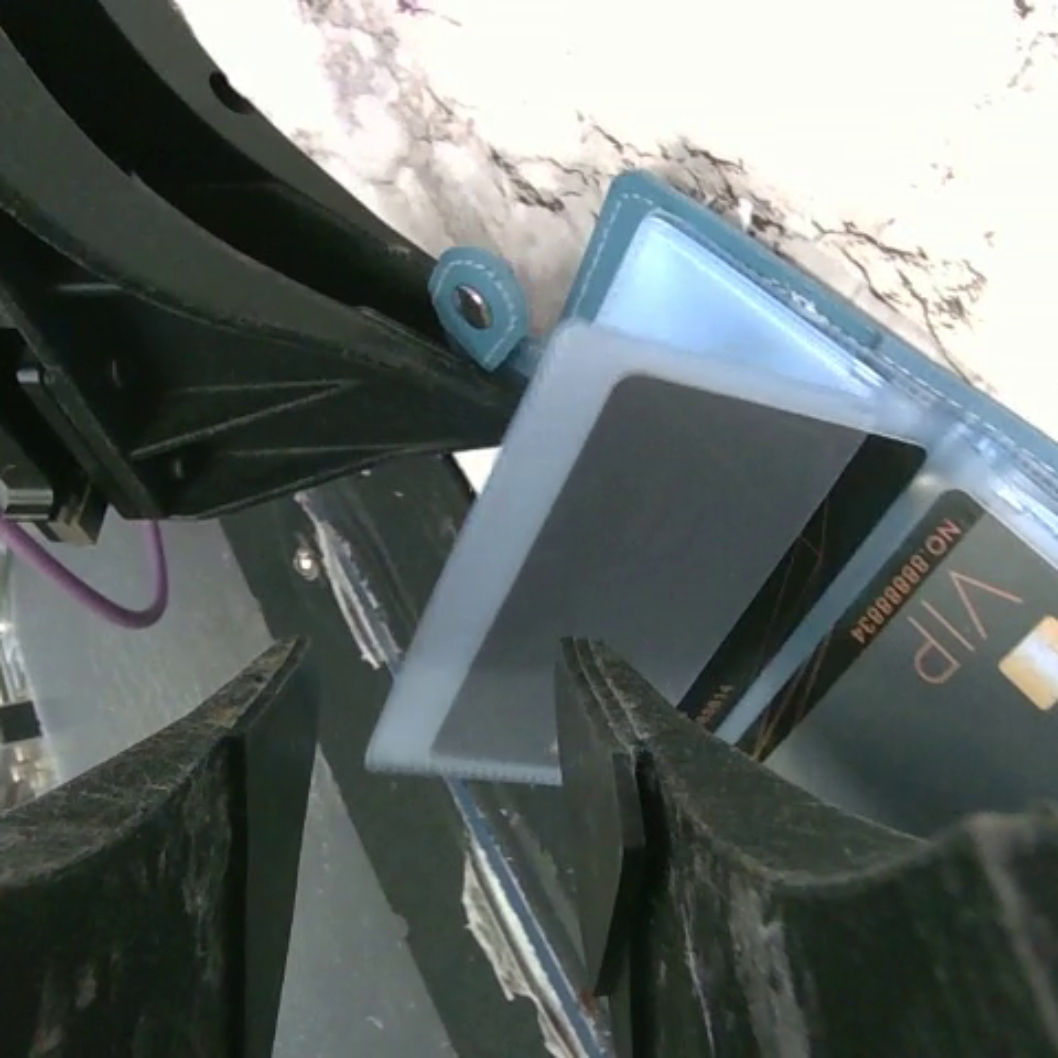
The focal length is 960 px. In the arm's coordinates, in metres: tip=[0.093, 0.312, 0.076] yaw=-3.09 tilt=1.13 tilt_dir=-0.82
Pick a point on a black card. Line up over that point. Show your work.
Black card: at (979, 699)
Going straight down, the gripper lands at: (470, 647)
Error right in the picture ~ 0.058 m
Error up in the picture ~ -0.004 m
Picture right, in the arm's axes = (cos(yaw), sin(yaw)) = (cos(-3.09), sin(-3.09)) = (-0.999, -0.052)
Picture up, in the arm's axes = (-sin(yaw), cos(yaw)) = (0.052, -0.999)
Move = error right * picture right + error up * picture up = 0.058 * (-0.999, -0.052) + (-0.004) * (0.052, -0.999) = (-0.058, 0.001) m
Goal = tip + move = (0.093, 0.312) + (-0.058, 0.001) = (0.035, 0.313) m
Distance to move = sqrt((-0.058)**2 + 0.001**2) = 0.058 m
Lined up before moving (within 0.02 m)? 0.058 >= 0.02, so no
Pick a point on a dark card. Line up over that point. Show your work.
Dark card: at (887, 461)
Going straight down, the gripper lands at: (470, 647)
Error right in the picture ~ 0.042 m
Error up in the picture ~ 0.030 m
Picture right, in the arm's axes = (cos(yaw), sin(yaw)) = (cos(-3.09), sin(-3.09)) = (-0.999, -0.052)
Picture up, in the arm's axes = (-sin(yaw), cos(yaw)) = (0.052, -0.999)
Move = error right * picture right + error up * picture up = 0.042 * (-0.999, -0.052) + 0.030 * (0.052, -0.999) = (-0.040, -0.032) m
Goal = tip + move = (0.093, 0.312) + (-0.040, -0.032) = (0.053, 0.280) m
Distance to move = sqrt((-0.040)**2 + (-0.032)**2) = 0.051 m
Lined up before moving (within 0.02 m)? 0.051 >= 0.02, so no
